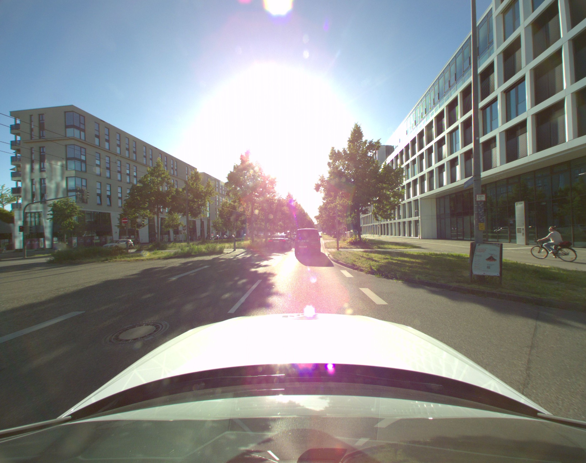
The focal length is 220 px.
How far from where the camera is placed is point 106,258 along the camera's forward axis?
13.1m

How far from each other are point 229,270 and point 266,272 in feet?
5.19

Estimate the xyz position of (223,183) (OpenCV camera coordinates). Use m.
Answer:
(-7.35, -4.66, 21.99)

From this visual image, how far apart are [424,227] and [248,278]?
35.4 m

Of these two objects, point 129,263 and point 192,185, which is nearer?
point 129,263

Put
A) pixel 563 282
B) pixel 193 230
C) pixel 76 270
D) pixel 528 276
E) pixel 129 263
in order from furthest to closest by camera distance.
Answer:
pixel 193 230 → pixel 129 263 → pixel 76 270 → pixel 528 276 → pixel 563 282

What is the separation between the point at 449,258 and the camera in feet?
35.2

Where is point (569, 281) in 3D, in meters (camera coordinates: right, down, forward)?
(8.37, 1.55, 6.73)

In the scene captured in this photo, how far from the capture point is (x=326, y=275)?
25.9 feet

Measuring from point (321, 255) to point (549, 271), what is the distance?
10.00m

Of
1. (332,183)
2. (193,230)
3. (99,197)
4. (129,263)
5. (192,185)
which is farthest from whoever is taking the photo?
(193,230)

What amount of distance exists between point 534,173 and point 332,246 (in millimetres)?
18158

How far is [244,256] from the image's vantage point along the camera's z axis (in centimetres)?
1383

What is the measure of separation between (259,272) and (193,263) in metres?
4.93

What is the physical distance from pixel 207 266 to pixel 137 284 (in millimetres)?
3431

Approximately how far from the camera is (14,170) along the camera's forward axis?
41.3 metres

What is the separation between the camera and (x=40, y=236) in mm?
39993

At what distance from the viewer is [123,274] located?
847cm

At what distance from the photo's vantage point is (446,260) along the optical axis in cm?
1041

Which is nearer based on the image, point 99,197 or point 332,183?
point 332,183

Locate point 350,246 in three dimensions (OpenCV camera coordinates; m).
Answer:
(4.96, 1.50, 20.48)

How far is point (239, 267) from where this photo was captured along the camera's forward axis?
32.2ft

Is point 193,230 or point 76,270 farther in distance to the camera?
point 193,230
